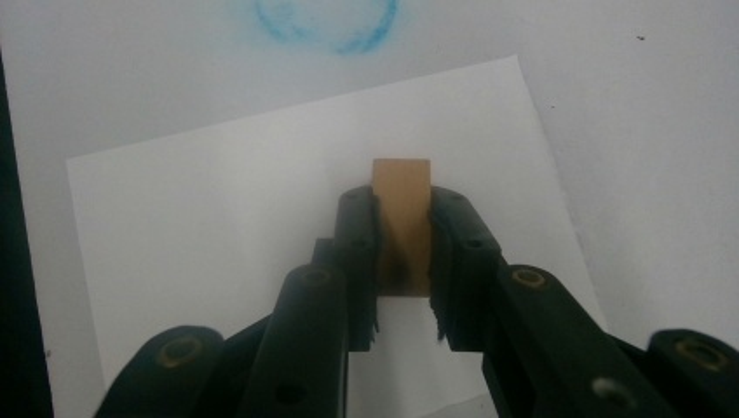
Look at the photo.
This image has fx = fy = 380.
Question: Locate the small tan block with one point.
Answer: column 401, row 204

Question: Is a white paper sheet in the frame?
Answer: Yes.

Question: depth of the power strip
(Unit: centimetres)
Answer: I can't find the power strip in this picture.

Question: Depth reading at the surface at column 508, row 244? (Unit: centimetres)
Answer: 12.1 cm.

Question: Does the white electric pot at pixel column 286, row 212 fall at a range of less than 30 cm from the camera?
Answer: The camera can't see the white electric pot from here.

